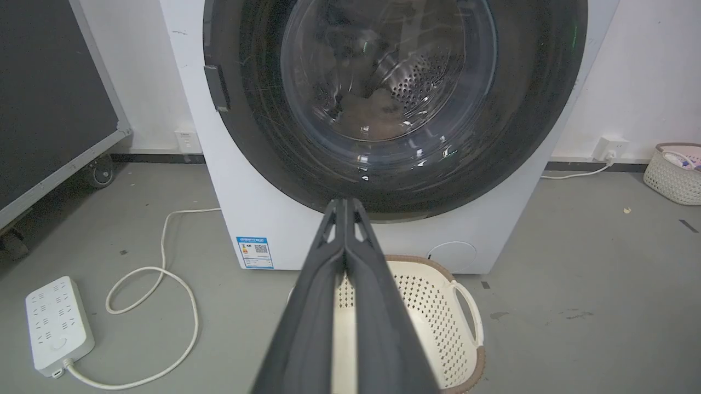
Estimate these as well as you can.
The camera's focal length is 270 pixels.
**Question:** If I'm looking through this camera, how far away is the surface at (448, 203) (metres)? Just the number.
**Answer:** 0.457

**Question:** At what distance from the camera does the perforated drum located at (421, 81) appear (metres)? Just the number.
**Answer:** 0.414

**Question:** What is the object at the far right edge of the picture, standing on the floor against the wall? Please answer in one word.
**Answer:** Basket

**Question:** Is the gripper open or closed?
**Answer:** The gripper is closed.

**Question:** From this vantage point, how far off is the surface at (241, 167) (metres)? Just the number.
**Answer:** 0.473

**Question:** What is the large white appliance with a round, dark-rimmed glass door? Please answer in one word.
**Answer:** Washer

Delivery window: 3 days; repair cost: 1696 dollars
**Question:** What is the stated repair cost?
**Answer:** The stated repair cost is 1696 dollars.

